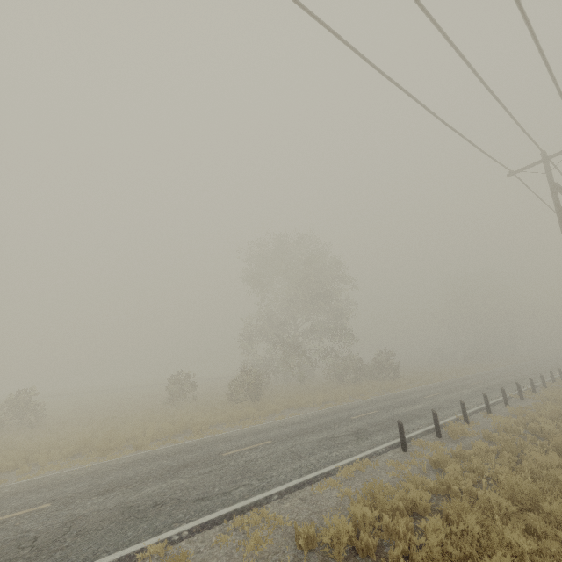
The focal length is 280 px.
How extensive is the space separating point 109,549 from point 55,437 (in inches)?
589

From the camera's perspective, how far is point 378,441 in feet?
37.2

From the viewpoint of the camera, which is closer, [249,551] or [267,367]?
[249,551]

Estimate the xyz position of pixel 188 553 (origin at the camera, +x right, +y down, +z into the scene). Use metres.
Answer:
(-1.92, 5.64, 5.81)

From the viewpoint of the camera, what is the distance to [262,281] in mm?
33062

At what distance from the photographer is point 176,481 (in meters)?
8.75

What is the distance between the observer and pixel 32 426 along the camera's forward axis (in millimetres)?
20594

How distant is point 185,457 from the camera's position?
10961mm

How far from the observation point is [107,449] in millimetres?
13281

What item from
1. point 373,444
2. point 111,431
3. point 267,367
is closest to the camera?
point 373,444

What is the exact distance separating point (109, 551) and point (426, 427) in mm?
12412

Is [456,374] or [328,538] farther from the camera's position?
[456,374]

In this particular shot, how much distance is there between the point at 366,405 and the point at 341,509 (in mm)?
12336

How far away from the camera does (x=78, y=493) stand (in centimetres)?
845

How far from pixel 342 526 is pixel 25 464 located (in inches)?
568

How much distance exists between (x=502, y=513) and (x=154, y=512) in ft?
26.8

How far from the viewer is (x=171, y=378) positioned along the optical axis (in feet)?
84.4

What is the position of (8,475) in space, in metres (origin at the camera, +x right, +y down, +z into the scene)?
(-10.95, 7.81, 11.29)

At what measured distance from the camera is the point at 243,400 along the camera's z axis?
78.8 ft

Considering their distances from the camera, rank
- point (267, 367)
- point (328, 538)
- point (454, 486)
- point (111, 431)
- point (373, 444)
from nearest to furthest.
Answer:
point (328, 538)
point (454, 486)
point (373, 444)
point (111, 431)
point (267, 367)

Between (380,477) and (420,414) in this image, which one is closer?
(380,477)
